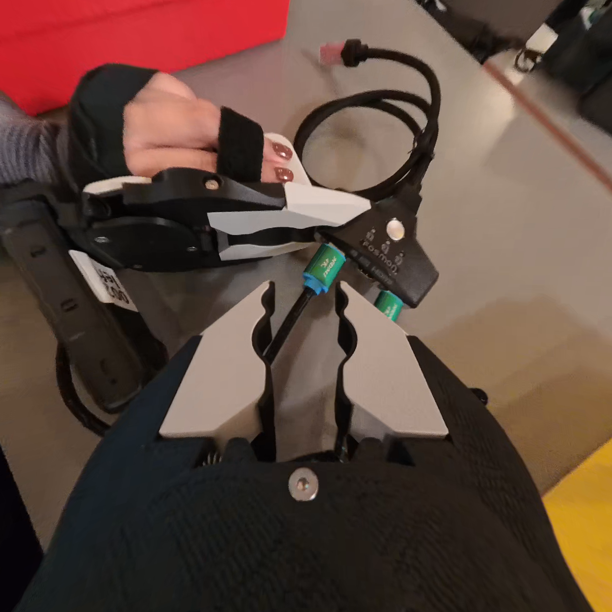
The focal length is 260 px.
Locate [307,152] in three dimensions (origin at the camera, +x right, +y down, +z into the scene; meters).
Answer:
(0.002, -0.150, 0.250)

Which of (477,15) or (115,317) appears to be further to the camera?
(477,15)

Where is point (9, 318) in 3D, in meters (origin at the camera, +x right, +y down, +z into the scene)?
(-0.198, 0.009, 0.171)

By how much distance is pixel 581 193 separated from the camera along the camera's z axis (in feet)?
0.95

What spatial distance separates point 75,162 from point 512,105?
0.45 m

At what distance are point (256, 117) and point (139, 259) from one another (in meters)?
0.19

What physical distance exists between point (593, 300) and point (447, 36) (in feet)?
1.23

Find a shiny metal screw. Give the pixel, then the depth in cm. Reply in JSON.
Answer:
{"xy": [302, 486], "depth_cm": 5.3}

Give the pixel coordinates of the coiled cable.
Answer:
(414, 132)

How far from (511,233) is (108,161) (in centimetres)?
32.9

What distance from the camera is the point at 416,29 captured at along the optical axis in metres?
0.34

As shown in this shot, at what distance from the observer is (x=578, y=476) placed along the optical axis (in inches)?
7.29

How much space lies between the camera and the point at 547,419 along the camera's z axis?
20.4 cm

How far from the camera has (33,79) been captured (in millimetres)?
193

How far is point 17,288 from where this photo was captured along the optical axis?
0.18 meters

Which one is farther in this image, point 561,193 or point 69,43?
point 561,193

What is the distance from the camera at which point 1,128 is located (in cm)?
14.5

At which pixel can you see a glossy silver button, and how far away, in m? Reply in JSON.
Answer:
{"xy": [395, 229], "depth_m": 0.181}

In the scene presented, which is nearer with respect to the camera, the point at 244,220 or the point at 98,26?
the point at 244,220

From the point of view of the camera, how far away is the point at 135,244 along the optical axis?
0.14 meters
